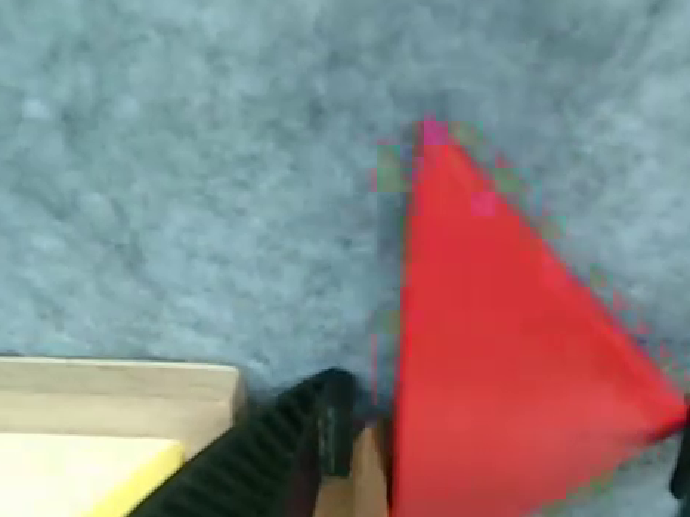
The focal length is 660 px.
Please tell me the depth of the tray at x=68, y=378 as seen from the camera. Tell me briefly. Answer: Around 11.1 cm.
i need the depth for the worktop at x=127, y=86
Tell me briefly. Answer: Depth: 8.7 cm.
Along the viewing direction, how far away is the red triangle at x=510, y=337? Tell me briefly. Answer: About 9.8 cm from the camera.
How far is the surface at x=268, y=293 from where the picture was taken? Tell me briefly. Answer: Depth: 10.4 cm.
What depth would a depth sensor at the camera report for the surface at x=141, y=449? Tell me briefly. Answer: Around 11.5 cm.
What is the Euclidean distance between the red triangle at x=510, y=337 and the surface at x=359, y=402? Tell me briefly. Answer: 2.9 cm or so.
